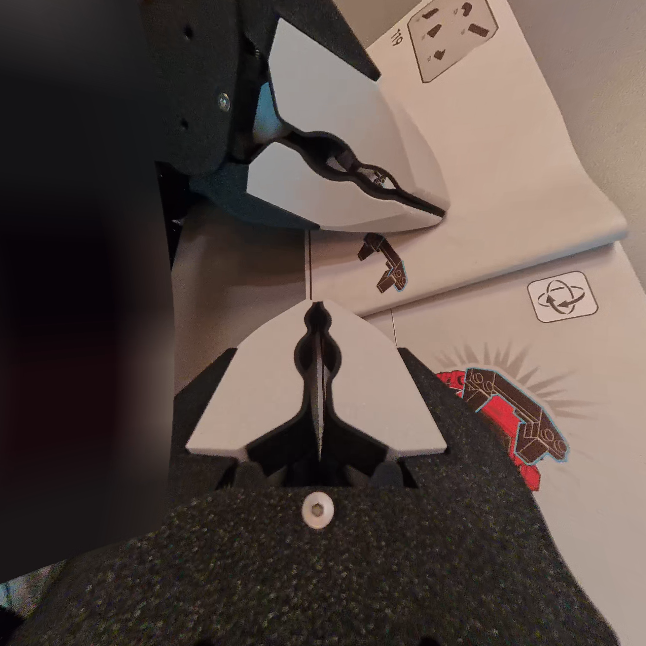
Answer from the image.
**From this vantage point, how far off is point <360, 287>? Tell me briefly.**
Close to 14.3 cm.

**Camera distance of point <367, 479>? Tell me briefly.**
I'd estimate 11.8 cm.

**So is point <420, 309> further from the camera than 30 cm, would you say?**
no

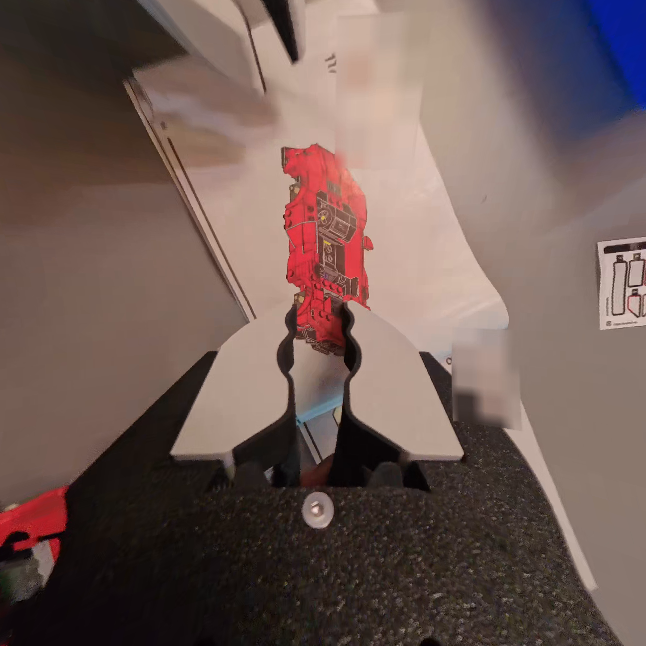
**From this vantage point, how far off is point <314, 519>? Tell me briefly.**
Close to 5.2 cm.

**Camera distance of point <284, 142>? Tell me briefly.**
I'd estimate 14.4 cm.

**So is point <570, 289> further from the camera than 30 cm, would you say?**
no

